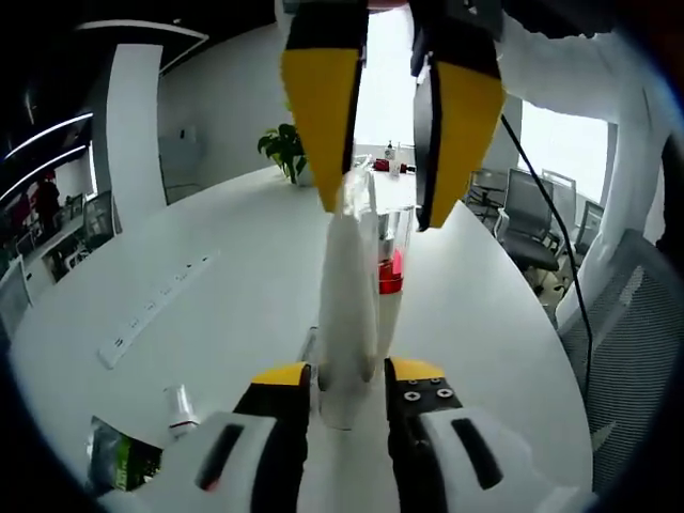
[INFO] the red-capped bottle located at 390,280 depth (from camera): 0.116 m
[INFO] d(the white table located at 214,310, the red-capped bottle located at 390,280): 0.248 m
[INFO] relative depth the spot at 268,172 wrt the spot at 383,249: 1.109 m
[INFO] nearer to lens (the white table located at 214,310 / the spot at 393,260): the spot at 393,260
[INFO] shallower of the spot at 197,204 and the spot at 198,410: the spot at 198,410
